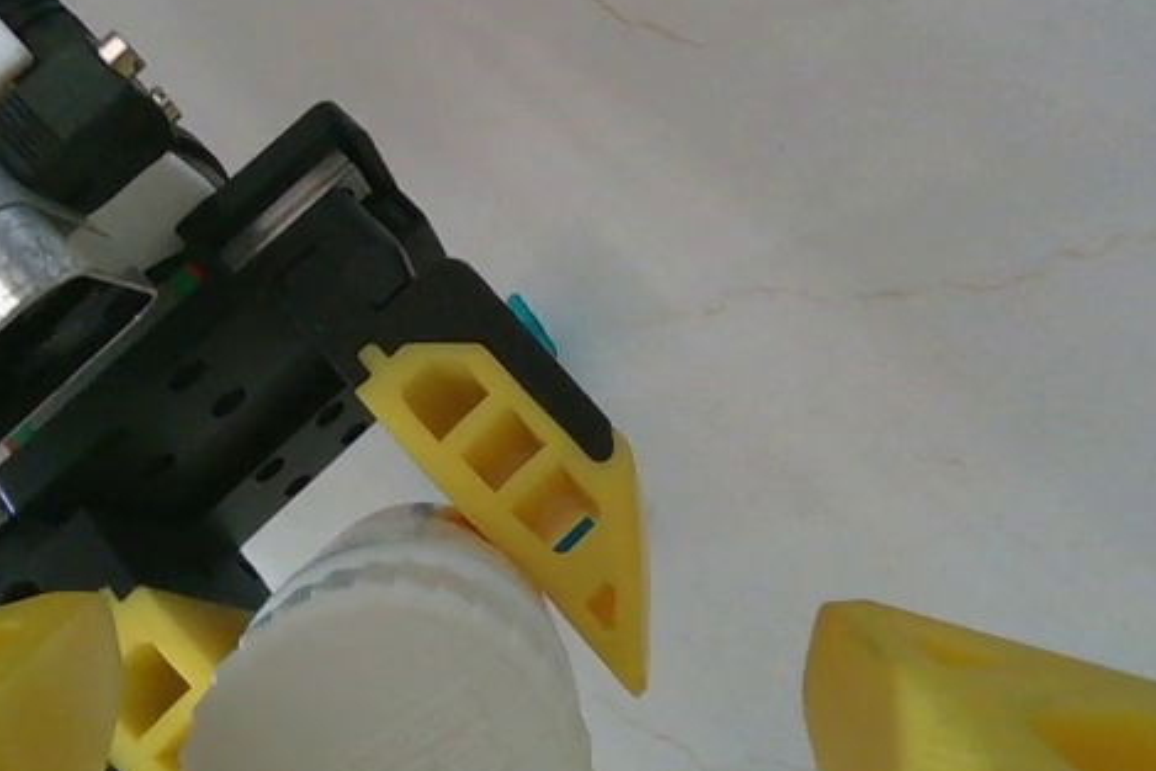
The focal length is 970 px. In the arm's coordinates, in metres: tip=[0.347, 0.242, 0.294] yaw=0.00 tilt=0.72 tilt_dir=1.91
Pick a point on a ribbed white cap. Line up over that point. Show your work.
Ribbed white cap: at (390, 730)
Where the gripper would land: (464, 640)
Offset right in the picture ≈ -0.007 m
Offset up in the picture ≈ -0.009 m
Picture right, in the arm's axes = (cos(yaw), sin(yaw)) = (cos(0.00), sin(0.00)) = (1.000, 0.000)
Picture up, in the arm's axes = (-sin(yaw), cos(yaw)) = (0.000, 1.000)
Move = offset right × picture right + offset up × picture up = -0.007 × (1.000, 0.000) + (-0.009) × (0.000, 1.000) = (-0.007, -0.009) m
New position = tip + move = (0.347, 0.242) + (-0.007, -0.009) = (0.340, 0.233) m
Distance to move = √((-0.007)² + (-0.009)²) = 0.011 m
Lined up already (within 0.02 m)? 0.011 < 0.02, so yes
